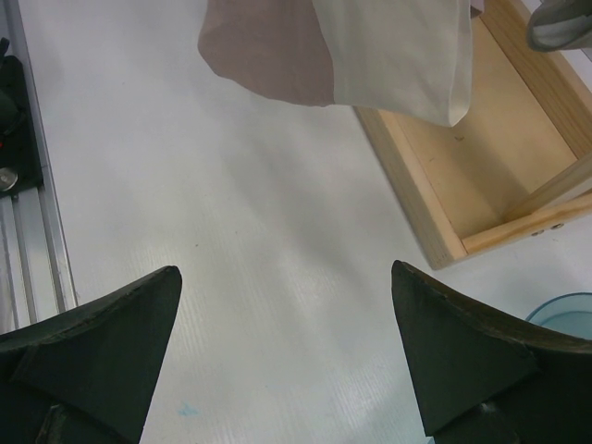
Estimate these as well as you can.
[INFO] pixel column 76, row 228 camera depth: 0.40 metres.
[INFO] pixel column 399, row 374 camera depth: 0.36 metres.
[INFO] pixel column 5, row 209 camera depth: 0.41 metres.
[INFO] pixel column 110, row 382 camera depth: 0.09 metres.
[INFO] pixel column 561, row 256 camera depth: 0.40 metres.
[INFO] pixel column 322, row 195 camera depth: 0.42 metres.
